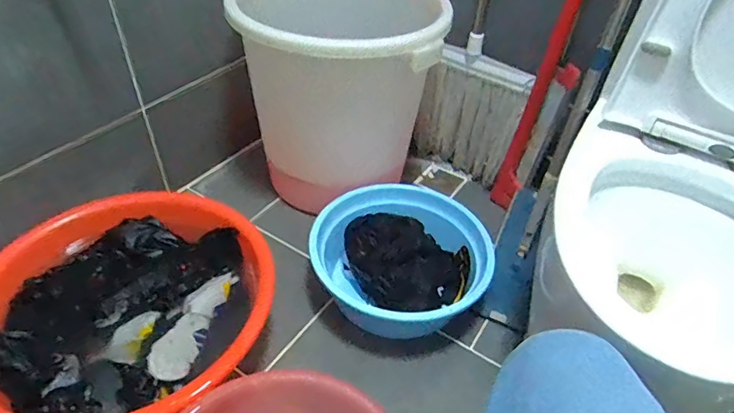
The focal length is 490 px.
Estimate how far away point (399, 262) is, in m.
0.980
